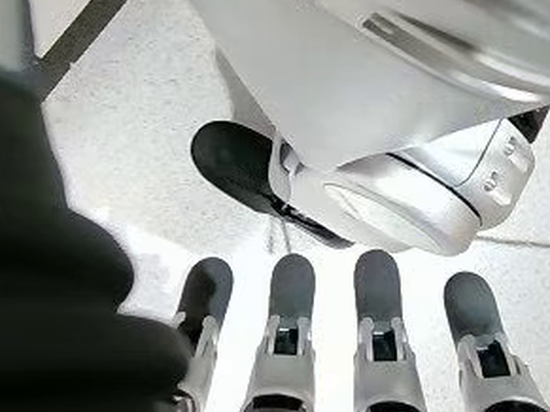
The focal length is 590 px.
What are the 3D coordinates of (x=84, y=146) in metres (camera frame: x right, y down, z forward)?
(-0.177, -0.057, 0.564)

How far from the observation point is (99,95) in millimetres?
568

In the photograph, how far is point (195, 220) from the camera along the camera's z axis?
0.571 m

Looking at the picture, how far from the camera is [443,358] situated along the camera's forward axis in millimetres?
600

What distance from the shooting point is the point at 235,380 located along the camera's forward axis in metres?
0.575

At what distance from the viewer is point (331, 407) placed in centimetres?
58.6

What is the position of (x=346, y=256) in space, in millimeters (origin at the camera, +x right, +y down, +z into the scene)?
(72, 50, 590)

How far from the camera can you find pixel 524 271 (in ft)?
1.992

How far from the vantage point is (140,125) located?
570 millimetres

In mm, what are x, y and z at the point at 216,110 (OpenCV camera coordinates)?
(-57, -95, 579)

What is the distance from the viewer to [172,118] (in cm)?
57.4

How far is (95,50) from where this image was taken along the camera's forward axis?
0.569 meters
